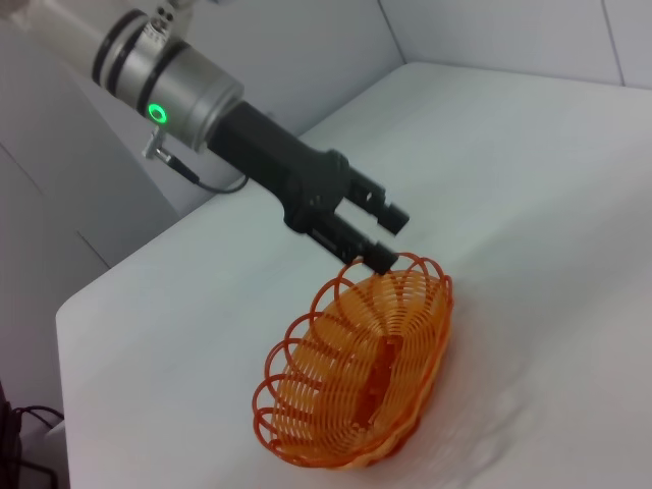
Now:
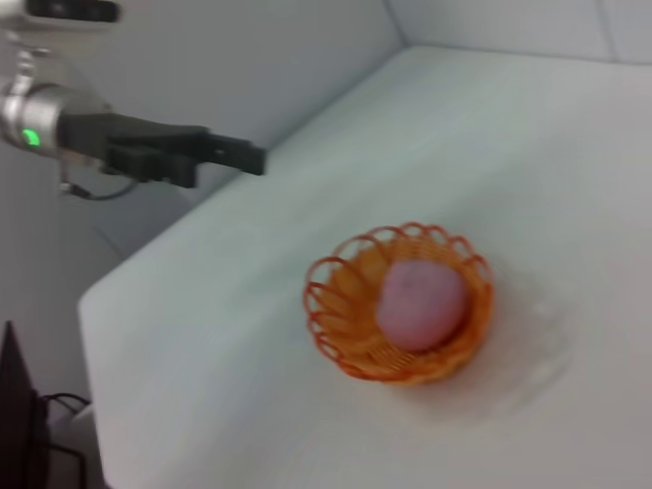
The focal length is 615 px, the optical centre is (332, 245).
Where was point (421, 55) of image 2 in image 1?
[420, 71]
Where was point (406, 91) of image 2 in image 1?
[404, 106]
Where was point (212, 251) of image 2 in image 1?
[197, 264]
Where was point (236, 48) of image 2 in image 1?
[231, 56]
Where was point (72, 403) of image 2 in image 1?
[47, 417]
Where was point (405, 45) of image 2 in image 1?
[405, 61]
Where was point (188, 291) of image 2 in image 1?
[171, 306]
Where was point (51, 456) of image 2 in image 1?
[21, 473]
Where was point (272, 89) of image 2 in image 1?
[266, 99]
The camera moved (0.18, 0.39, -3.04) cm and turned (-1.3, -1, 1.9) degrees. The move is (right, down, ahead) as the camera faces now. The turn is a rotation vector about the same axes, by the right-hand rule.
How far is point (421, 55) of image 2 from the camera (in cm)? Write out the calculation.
Match in image 1: (420, 71)
Lens distortion: small
With the camera's turn undone = (420, 71) rotated by (1.3, 1, -1.9) degrees = (426, 52)
Parallax in x = 426 − 421 = 5 px, too small to triangulate
Depth by eye ≈ 96.8 cm
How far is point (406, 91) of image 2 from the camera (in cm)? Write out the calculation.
Match in image 1: (404, 106)
Lens distortion: small
With the camera's turn undone = (404, 106) rotated by (1.3, 1, -1.9) degrees = (410, 88)
Parallax in x = 410 − 406 = 4 px, too small to triangulate
Depth by eye ≈ 89.6 cm
